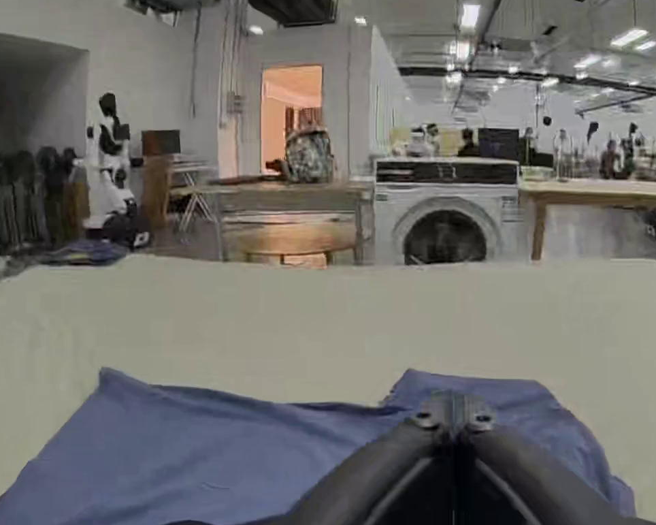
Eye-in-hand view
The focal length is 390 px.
Operator: Which is closer to the camera if you compare the surface at x=580, y=7 and the surface at x=338, y=183?
Robot: The surface at x=338, y=183 is closer.
Operator: Seen from the camera, which is farther off, the surface at x=212, y=191 or the surface at x=143, y=133?
Robot: Probably the surface at x=143, y=133.
Operator: Which one is closer up, the surface at x=415, y=259 or the surface at x=301, y=267?
Robot: That's the surface at x=301, y=267.
Operator: How far is the surface at x=352, y=40 from where the picture was taken (meters)?
Robot: Roughly 5.91 m.
Operator: How distant is the surface at x=352, y=40 from the surface at x=301, y=267 (meters)?
Robot: Close to 6.08 m.
